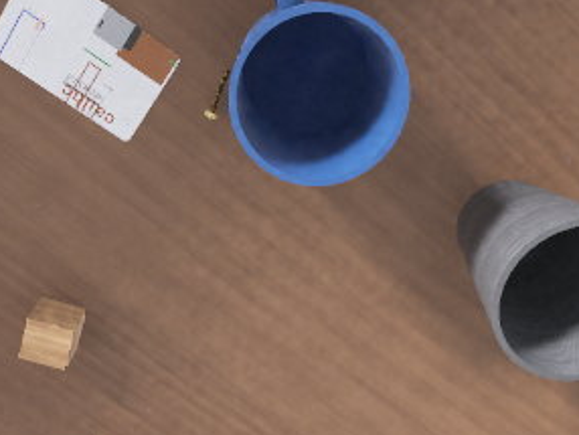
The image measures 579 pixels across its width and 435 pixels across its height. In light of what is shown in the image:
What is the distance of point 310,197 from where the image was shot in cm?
36.2

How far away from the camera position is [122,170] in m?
0.352

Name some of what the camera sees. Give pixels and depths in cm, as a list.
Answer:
- card (81,49): 33.0 cm
- mug (314,81): 33.8 cm
- cup (565,282): 34.5 cm
- bolt (211,112): 33.9 cm
- block (51,332): 35.3 cm

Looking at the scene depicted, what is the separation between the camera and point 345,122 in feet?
1.106

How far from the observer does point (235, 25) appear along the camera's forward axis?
1.086 feet

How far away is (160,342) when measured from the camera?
388 mm

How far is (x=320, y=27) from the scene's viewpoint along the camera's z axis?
0.329 metres

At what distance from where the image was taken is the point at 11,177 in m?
0.351
